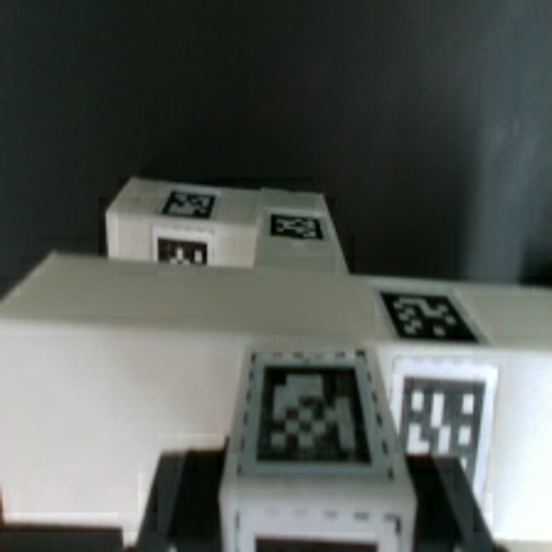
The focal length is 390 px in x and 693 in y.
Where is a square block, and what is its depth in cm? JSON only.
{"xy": [333, 476], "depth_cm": 6.0}
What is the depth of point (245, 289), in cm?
10.5
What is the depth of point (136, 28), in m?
0.172
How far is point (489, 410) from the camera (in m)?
0.093
